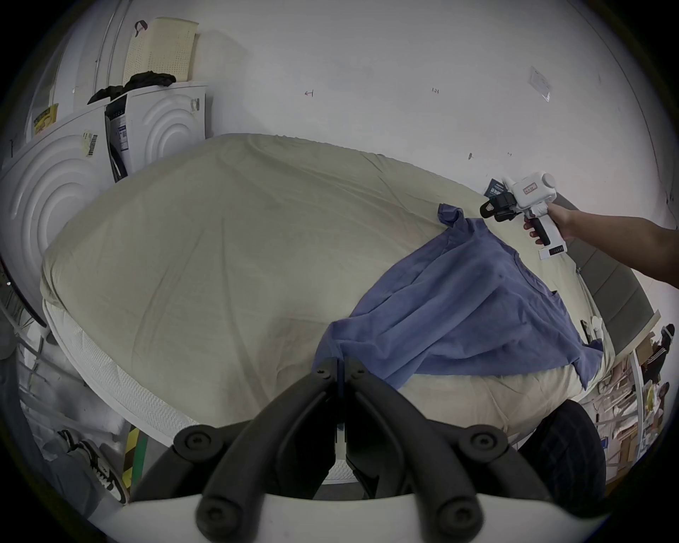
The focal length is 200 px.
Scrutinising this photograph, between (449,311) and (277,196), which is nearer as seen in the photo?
(449,311)

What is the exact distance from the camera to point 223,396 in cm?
13.4

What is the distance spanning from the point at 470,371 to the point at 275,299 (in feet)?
0.80

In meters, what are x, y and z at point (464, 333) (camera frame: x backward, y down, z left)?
(-0.203, 0.073, -0.149)

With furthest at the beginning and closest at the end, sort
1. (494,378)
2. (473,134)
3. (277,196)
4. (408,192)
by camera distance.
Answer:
(473,134) > (408,192) > (277,196) > (494,378)

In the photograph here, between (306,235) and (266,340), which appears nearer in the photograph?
(266,340)

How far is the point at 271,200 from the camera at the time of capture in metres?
0.35

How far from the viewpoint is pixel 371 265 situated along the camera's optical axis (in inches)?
11.22

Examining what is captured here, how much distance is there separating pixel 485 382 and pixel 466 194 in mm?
893

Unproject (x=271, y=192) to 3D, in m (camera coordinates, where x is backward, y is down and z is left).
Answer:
(-0.377, -0.164, 0.140)

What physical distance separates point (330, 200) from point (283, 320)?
280mm

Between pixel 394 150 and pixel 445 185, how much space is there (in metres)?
0.39

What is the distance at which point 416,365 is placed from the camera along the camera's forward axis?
7.07 inches

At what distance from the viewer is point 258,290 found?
218 mm

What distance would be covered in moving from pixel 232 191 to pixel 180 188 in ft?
0.49

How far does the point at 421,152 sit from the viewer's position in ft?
3.13

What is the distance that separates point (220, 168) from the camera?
440 millimetres

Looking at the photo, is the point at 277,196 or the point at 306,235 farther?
the point at 277,196

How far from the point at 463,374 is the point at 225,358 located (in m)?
0.26

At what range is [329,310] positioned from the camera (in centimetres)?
21.9

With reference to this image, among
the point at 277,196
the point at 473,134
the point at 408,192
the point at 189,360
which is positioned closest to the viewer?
the point at 189,360

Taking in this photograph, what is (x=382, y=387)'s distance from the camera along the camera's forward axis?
74mm

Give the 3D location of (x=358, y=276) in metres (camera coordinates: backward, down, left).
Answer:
(-0.264, 0.006, -0.025)
